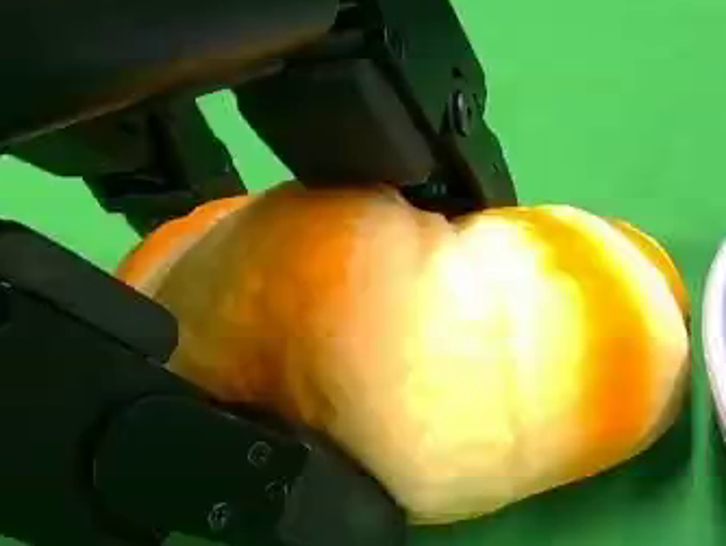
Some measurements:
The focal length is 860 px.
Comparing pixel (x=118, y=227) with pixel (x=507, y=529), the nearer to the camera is pixel (x=507, y=529).
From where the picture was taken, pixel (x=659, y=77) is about 12.1 inches away.
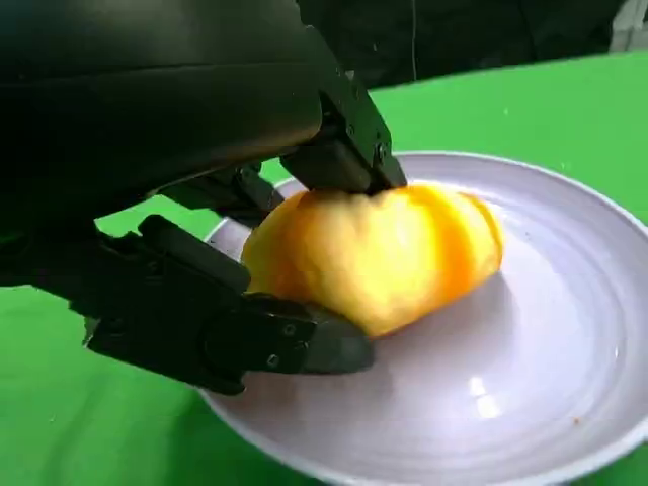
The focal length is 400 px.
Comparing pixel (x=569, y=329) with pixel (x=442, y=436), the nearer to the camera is pixel (x=442, y=436).
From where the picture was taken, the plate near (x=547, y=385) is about 5.4 inches away.
